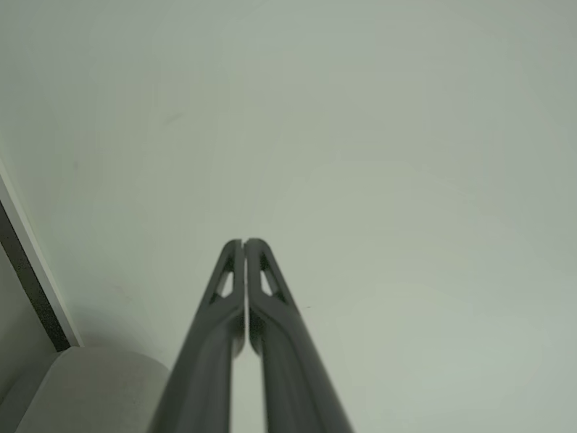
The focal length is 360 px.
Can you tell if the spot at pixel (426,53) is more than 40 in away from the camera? nope
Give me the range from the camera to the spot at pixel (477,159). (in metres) Somewhere near 0.605 m.
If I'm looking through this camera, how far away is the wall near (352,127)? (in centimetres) I'd estimate 56.0 cm.
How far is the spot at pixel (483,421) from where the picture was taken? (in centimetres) Around 103.2 cm.
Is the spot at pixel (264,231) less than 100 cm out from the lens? yep
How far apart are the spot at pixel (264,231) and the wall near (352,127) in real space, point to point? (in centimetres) About 23.2 cm apart.
